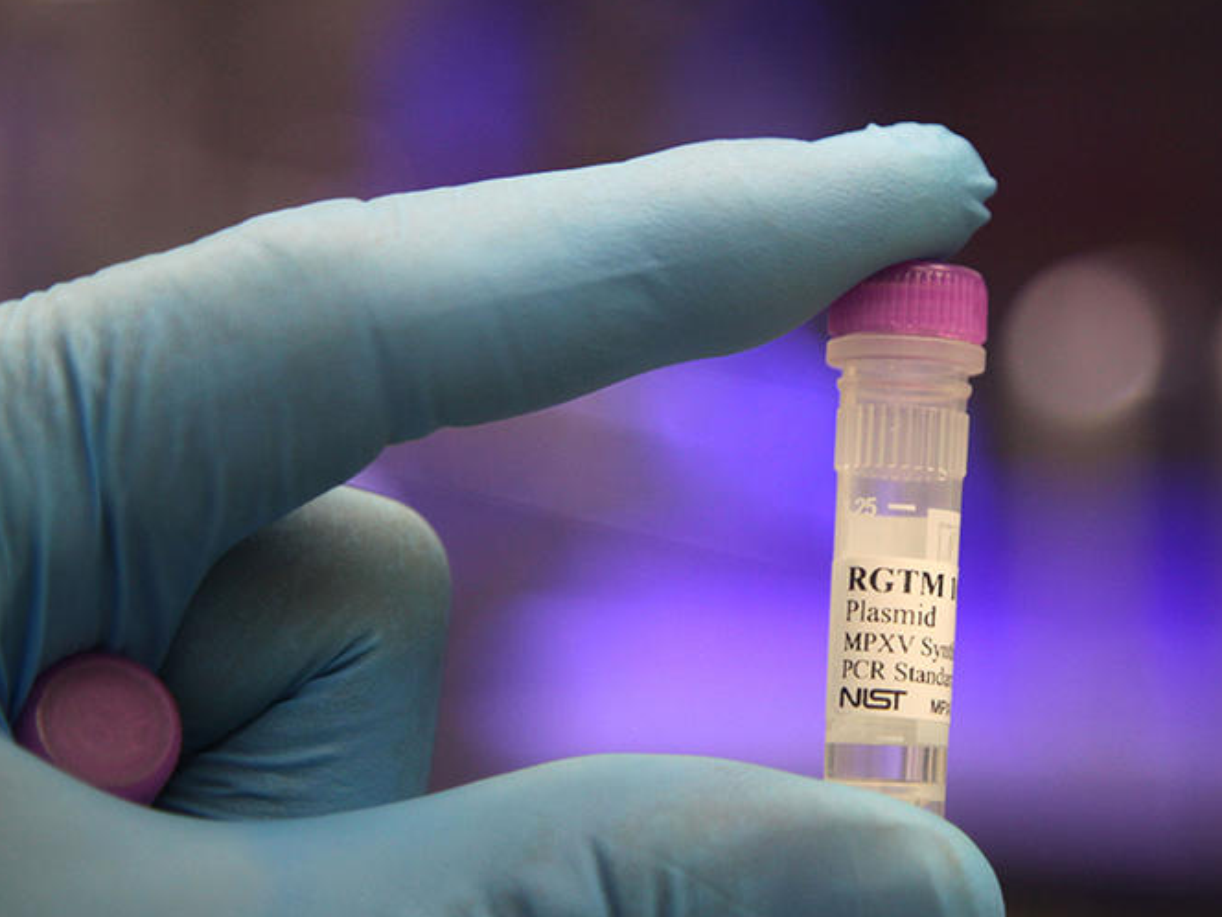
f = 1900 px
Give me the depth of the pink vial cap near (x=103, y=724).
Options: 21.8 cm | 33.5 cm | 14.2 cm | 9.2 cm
14.2 cm
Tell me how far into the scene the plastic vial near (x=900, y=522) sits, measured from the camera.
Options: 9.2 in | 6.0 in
6.0 in
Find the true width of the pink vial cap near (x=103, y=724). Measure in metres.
0.012 m
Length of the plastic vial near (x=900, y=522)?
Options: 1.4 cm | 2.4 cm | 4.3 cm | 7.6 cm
4.3 cm
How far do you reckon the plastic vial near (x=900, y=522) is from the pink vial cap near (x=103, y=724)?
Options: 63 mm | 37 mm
63 mm
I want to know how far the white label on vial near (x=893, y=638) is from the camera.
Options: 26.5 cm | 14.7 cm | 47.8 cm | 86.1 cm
14.7 cm
